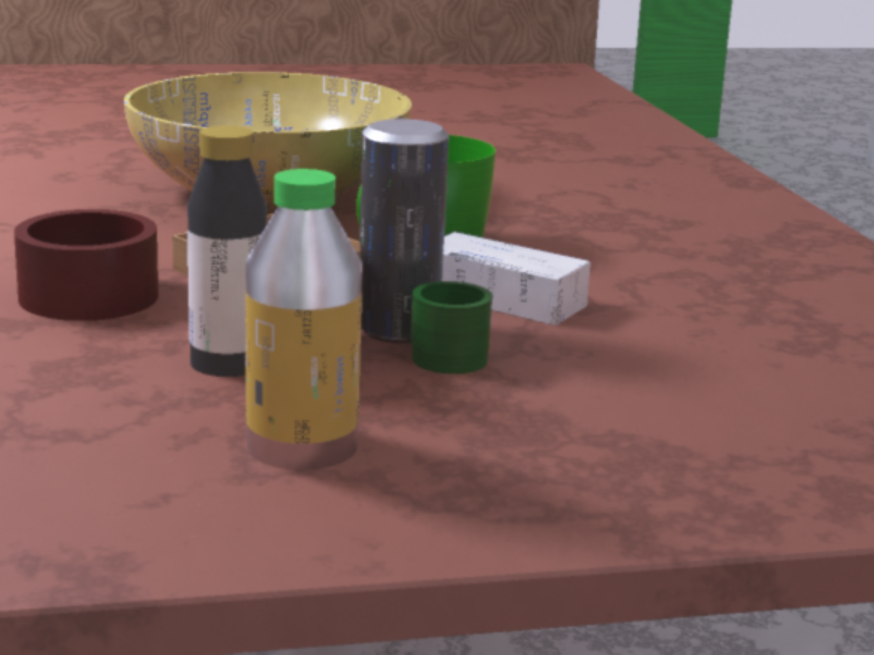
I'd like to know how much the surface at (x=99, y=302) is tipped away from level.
90°.

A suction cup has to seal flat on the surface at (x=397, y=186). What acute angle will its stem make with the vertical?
90°.

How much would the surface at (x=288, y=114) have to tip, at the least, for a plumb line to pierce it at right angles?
58°.

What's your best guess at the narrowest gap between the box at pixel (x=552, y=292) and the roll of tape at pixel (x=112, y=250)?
177 millimetres.

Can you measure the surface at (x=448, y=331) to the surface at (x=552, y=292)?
114 millimetres.

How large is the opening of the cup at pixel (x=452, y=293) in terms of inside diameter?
39 millimetres.

